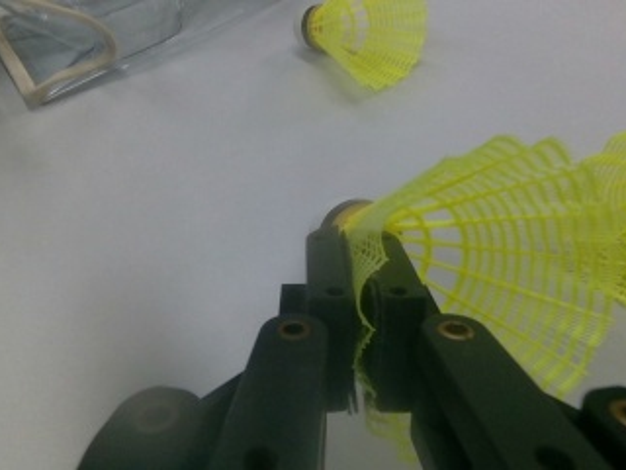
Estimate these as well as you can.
Is point [574, 38] nearer the camera than point [427, 235] is? Write 1 for yes and 0 for no. -> 0
Is point [159, 349] nearer the camera than point [157, 151] is? Write 1 for yes and 0 for no. -> 1
Taking depth into account, what's the distance between point [159, 349] and point [427, 235], in centimeters? -> 10.9 cm
Work out how far point [196, 361] is from the camera's viewpoint. (Unit: centimeters) -> 15.5 cm
Range to point [59, 328], in centimeters? -> 17.3 cm
What's the camera's distance to point [259, 302], in centimeters? -> 16.7 cm
What's the length of the vector from point [259, 302] to point [59, 328], in centimeters? -> 8.4 cm
